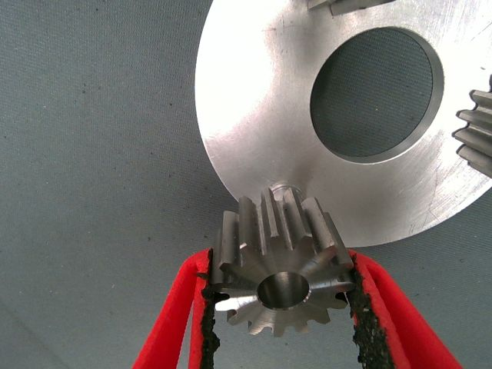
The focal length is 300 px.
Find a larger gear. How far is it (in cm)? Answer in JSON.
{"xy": [282, 261], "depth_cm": 8.0}
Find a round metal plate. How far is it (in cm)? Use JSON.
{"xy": [264, 53], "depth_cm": 11.0}
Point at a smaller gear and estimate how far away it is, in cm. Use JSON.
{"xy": [475, 134], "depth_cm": 11.7}
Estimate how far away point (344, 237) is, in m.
0.146
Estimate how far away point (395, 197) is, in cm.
13.8
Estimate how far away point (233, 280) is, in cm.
8.2
